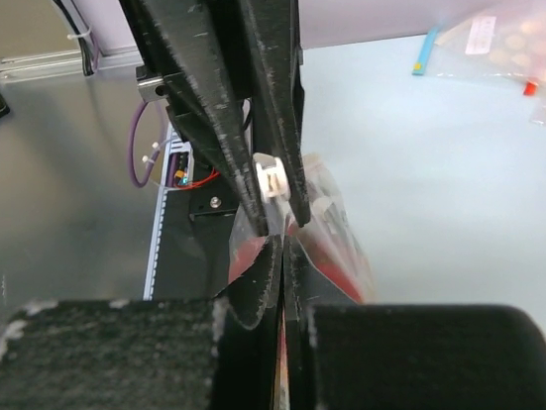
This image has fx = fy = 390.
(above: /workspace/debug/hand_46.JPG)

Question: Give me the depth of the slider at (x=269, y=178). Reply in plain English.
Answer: 0.143 m from the camera.

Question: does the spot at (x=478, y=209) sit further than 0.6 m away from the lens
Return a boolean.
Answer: False

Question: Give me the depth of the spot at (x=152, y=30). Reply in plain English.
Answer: Depth: 0.151 m.

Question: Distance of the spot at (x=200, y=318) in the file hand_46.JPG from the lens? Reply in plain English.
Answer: 0.035 m.

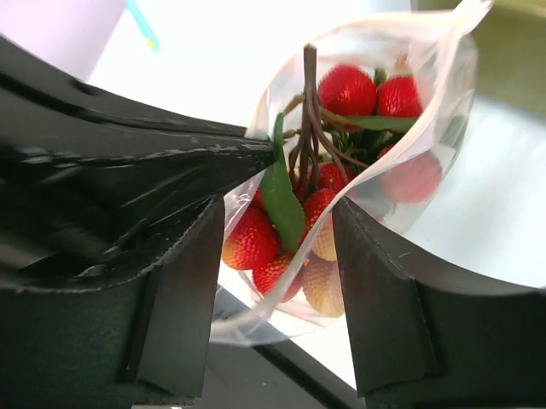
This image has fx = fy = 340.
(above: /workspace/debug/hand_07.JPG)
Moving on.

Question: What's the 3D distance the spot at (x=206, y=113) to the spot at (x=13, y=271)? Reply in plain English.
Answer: About 0.468 m.

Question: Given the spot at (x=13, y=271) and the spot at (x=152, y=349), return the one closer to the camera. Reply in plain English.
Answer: Pretty sure it's the spot at (x=152, y=349).

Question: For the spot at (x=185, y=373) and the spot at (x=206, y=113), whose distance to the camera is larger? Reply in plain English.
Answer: I think the spot at (x=206, y=113).

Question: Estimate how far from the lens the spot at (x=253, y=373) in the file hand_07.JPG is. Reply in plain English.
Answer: Close to 0.377 m.

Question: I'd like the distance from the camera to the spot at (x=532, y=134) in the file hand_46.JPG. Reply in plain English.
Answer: 0.502 m or so.

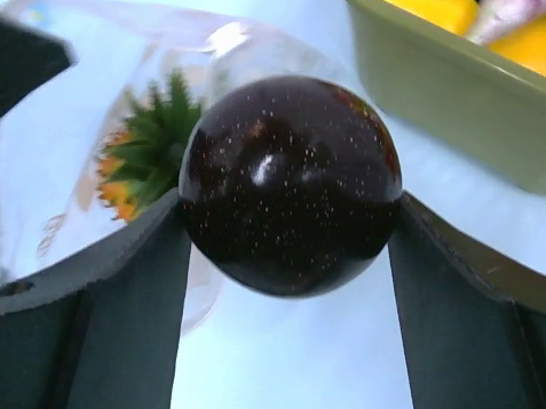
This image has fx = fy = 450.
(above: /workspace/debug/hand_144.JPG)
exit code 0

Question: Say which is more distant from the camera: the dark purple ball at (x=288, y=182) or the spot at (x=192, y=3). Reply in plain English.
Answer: I think the spot at (x=192, y=3).

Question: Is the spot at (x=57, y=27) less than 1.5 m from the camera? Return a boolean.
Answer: True

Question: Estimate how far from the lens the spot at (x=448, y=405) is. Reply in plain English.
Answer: I'd estimate 0.091 m.

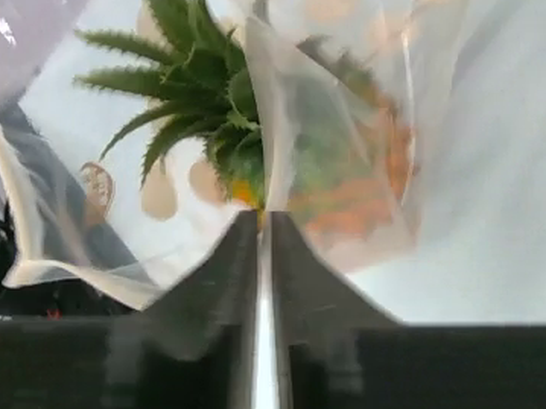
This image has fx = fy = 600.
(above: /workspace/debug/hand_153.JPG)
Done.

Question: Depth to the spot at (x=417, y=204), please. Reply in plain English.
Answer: Somewhere near 0.410 m.

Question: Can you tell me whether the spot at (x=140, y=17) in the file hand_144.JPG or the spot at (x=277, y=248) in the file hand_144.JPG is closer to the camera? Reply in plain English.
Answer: Pretty sure it's the spot at (x=277, y=248) in the file hand_144.JPG.

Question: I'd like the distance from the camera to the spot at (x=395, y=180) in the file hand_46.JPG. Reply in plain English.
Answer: The camera is 0.494 m from the spot at (x=395, y=180) in the file hand_46.JPG.

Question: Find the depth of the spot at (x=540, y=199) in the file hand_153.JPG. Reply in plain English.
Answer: Its depth is about 0.370 m.

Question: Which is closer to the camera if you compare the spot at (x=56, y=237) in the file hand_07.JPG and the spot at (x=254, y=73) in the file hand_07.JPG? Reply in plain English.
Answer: The spot at (x=56, y=237) in the file hand_07.JPG is the nearer one.

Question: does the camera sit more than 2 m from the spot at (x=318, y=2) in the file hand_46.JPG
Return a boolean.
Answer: False

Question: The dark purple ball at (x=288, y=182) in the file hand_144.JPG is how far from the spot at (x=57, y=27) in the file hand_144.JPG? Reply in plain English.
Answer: ~0.615 m

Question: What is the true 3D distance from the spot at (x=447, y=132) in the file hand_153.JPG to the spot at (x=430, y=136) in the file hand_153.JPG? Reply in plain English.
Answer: About 0.013 m apart.

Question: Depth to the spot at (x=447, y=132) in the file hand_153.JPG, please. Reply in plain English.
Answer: Its depth is about 0.413 m.

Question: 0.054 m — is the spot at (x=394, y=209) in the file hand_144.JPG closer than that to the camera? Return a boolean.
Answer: False

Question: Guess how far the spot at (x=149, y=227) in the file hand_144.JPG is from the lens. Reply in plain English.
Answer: About 0.108 m from the camera.

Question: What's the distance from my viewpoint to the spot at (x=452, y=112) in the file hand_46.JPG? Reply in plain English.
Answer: About 0.543 m.

